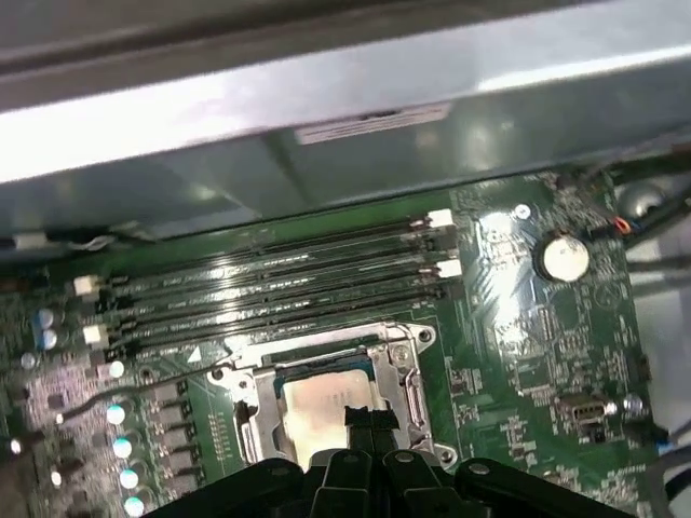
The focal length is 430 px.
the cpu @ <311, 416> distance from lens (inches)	7.3
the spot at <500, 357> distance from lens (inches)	7.6
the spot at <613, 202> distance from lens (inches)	7.5
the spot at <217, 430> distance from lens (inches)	7.6
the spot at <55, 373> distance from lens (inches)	7.6
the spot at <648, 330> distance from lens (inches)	8.2
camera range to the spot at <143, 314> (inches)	7.5
